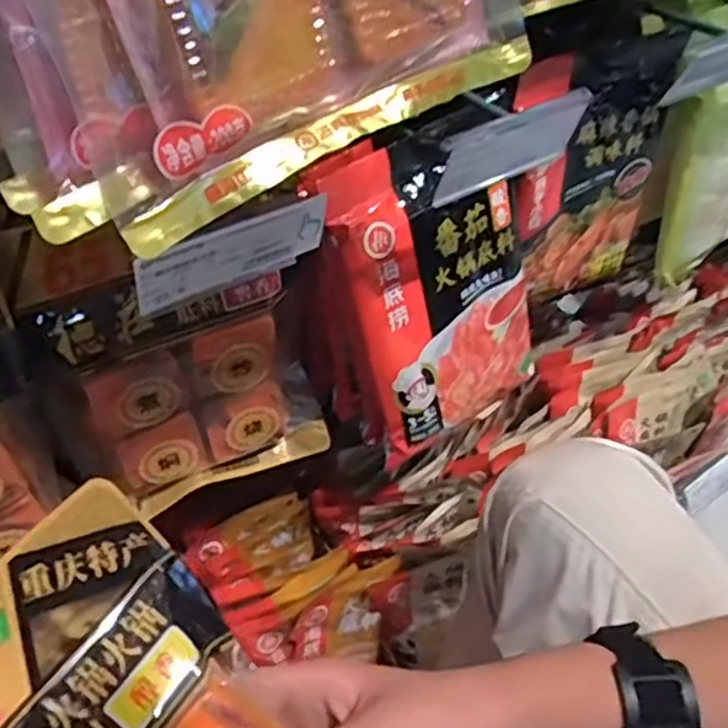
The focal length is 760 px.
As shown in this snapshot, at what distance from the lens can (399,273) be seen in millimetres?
495

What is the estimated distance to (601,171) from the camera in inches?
24.08

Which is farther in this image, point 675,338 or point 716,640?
point 675,338

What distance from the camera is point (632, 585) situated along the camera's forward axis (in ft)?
1.414

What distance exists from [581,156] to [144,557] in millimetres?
447

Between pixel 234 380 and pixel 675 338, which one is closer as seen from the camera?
pixel 234 380

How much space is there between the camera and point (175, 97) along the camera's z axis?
272 mm

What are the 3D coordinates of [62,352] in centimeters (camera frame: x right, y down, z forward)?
(-17.3, -0.7, 43.8)

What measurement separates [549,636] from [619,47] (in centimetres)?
41.4

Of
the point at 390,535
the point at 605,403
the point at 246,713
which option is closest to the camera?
the point at 246,713

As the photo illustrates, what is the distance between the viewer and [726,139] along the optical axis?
0.666 meters

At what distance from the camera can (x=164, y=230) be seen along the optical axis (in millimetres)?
287

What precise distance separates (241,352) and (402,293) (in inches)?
4.41

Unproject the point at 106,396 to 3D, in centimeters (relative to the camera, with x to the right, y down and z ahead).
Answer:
(-15.8, 2.0, 46.9)

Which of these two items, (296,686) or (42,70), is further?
(296,686)

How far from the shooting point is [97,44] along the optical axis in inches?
10.42

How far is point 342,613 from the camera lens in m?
0.634

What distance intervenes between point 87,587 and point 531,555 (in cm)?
26.6

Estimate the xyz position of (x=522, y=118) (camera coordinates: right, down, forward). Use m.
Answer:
(0.085, -0.132, 0.410)

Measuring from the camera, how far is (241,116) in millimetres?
279

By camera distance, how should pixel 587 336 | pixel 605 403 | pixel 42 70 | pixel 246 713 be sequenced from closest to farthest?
pixel 42 70 → pixel 246 713 → pixel 605 403 → pixel 587 336

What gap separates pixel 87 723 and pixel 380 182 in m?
0.327

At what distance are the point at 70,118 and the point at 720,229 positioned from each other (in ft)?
2.145
